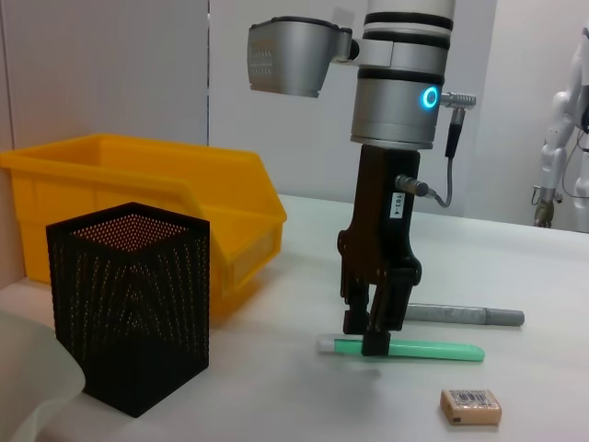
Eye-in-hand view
Is the pen holder at <130, 319> farther from the camera than point <487, 172>, or is it the other way around? Use a full sentence. -> Of the pen holder at <130, 319> and point <487, 172>, the one sitting further away is point <487, 172>.
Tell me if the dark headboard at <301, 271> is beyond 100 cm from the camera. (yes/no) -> I can't spot any dark headboard.
i need the depth for point <17, 15>
In centimetres, please. Use a full sentence. -> The range from the camera to point <17, 15> is 48.1 cm.
At which pixel can you see a grey art knife, and how far away, in centimetres? -> <464, 317>, 48.4 cm
Is point <470, 142> farther from the camera than the tan eraser at <471, 405>, or is it the other way around? Use a full sentence. -> Between point <470, 142> and the tan eraser at <471, 405>, the more distant from the lens is point <470, 142>.
